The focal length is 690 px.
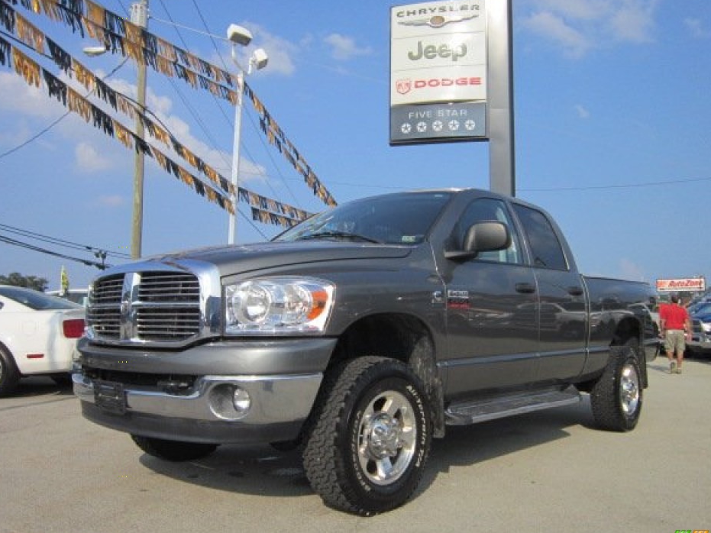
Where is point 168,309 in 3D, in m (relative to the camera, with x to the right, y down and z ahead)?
(-1.01, 0.23, 3.73)

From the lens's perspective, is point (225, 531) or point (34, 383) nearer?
point (225, 531)

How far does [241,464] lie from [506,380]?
2004 millimetres

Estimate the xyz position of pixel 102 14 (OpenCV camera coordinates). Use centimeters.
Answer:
(-322, -321, 883)

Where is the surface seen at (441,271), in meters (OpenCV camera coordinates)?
(0.55, 0.03, 4.42)

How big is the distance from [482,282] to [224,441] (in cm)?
213

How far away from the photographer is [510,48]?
580 inches

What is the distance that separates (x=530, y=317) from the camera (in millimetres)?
5155

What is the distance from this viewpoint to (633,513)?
156 inches

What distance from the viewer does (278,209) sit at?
1846 centimetres

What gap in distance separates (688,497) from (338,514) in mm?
2228

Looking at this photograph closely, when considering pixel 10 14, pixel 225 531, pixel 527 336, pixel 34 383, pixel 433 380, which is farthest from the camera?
pixel 34 383

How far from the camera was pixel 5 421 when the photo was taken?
6844 millimetres

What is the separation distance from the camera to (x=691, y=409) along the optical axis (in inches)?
318

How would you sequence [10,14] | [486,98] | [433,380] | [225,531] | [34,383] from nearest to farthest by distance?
[225,531]
[433,380]
[10,14]
[34,383]
[486,98]

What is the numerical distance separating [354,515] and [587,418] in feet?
13.8

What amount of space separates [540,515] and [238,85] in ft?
38.8

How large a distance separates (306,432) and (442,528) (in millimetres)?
872

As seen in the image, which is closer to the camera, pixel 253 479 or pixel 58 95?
pixel 253 479

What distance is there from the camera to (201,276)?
142 inches

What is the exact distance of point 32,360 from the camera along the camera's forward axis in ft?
27.3

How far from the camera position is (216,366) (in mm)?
3432

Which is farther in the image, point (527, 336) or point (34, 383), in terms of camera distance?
point (34, 383)
